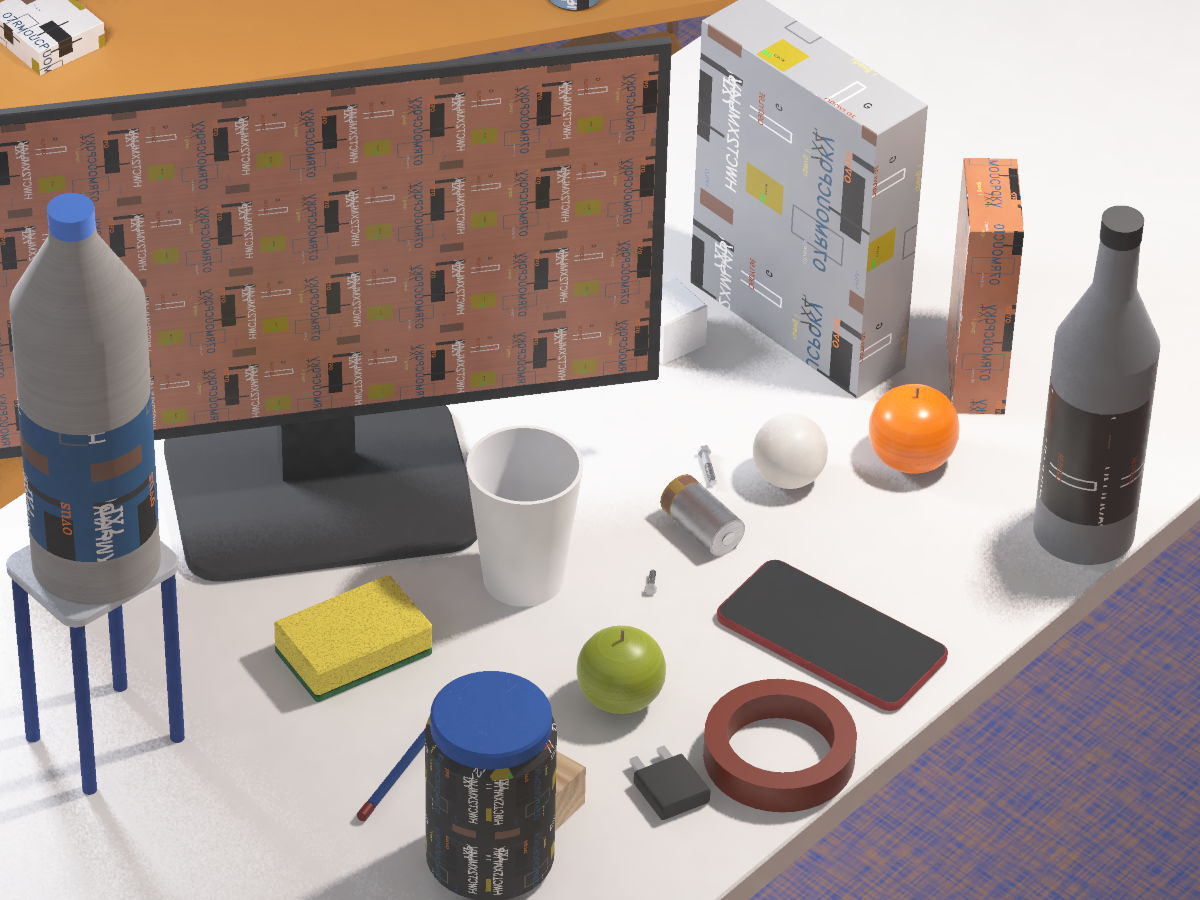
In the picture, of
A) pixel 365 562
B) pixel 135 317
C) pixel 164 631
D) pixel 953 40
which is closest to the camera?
pixel 135 317

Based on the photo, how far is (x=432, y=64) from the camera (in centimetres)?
322.7

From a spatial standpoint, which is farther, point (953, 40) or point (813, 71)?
point (953, 40)

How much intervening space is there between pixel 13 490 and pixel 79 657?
1410 millimetres

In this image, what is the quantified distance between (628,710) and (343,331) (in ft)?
1.146

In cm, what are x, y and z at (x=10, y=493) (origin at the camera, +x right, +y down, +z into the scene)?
(-57.6, 4.3, 453.9)

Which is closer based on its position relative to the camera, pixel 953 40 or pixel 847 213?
pixel 847 213

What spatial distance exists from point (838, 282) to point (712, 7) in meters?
0.866

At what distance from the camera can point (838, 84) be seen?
3434mm

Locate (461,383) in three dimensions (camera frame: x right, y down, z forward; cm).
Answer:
(-10.2, -4.9, 342.7)

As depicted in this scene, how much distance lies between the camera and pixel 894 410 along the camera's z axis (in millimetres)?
3470

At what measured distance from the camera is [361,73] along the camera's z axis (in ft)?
10.558

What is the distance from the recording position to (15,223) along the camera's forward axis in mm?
3241

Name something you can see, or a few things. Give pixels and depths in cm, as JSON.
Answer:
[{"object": "bottle", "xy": [1099, 407], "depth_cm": 333.1}]

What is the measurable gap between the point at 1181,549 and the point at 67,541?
1710mm

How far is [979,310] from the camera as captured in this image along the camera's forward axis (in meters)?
3.485

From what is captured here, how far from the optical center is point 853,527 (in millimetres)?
3461

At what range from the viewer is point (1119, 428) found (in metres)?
3.346
